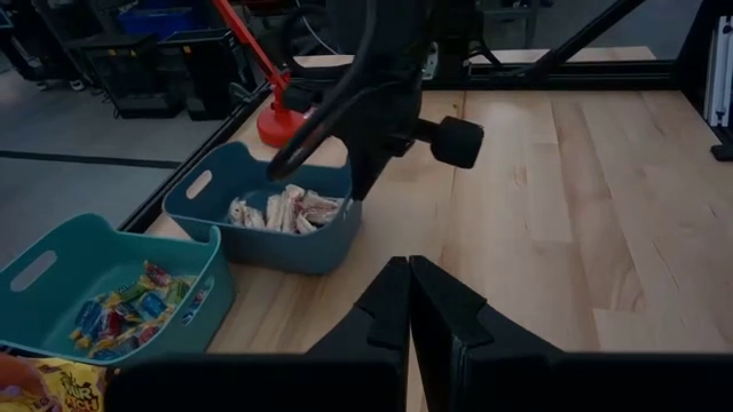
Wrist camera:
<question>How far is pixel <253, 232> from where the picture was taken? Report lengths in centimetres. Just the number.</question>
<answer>36.0</answer>
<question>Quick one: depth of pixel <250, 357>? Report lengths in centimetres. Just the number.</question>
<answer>3.5</answer>
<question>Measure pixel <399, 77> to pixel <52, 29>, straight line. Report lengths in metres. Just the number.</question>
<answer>3.983</answer>
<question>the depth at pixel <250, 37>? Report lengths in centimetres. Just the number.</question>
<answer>58.1</answer>
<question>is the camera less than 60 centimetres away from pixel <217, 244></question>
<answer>Yep.</answer>
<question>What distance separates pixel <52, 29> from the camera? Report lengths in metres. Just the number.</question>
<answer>2.972</answer>
